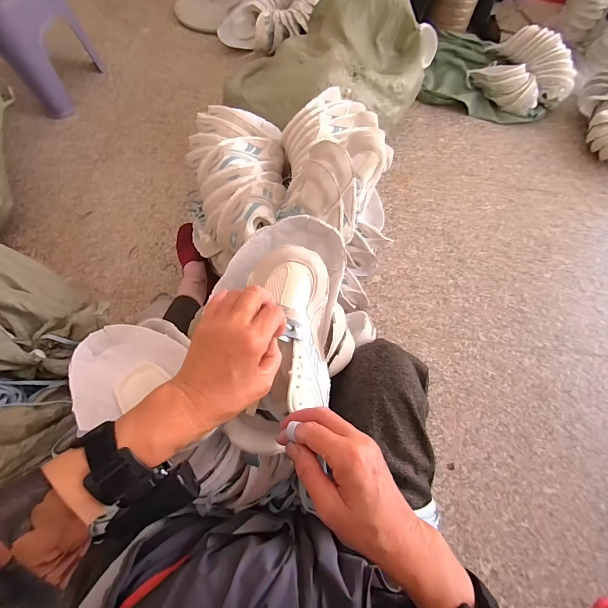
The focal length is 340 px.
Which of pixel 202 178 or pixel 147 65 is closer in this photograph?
pixel 202 178

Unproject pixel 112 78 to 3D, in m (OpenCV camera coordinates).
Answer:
(-0.713, -0.839, 1.253)

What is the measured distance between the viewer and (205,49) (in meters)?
1.343

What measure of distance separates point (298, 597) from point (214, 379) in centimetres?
22.1

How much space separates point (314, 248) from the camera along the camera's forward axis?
44.2cm

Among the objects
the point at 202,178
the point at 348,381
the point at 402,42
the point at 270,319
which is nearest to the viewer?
the point at 270,319

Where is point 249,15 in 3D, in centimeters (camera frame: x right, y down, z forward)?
(-21.0, -111.8, 130.5)

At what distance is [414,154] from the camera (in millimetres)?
1224

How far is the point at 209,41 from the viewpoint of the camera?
1.358 m

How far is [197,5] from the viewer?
1.405 meters

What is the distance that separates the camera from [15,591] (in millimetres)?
218

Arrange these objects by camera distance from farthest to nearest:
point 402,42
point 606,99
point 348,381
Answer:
point 606,99, point 402,42, point 348,381

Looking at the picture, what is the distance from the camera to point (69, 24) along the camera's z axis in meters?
1.135

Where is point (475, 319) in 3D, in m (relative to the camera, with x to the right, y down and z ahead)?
(0.485, 0.044, 0.954)

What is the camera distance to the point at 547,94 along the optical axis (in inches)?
50.21

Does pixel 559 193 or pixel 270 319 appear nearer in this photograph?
pixel 270 319

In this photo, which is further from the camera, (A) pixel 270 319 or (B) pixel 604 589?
(B) pixel 604 589

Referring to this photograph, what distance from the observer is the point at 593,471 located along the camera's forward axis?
2.616ft

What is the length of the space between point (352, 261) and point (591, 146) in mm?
1116

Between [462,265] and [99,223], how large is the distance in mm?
1100

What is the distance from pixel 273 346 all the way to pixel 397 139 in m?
1.195

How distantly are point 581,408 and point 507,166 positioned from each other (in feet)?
2.732

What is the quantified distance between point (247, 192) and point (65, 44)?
43.41 inches
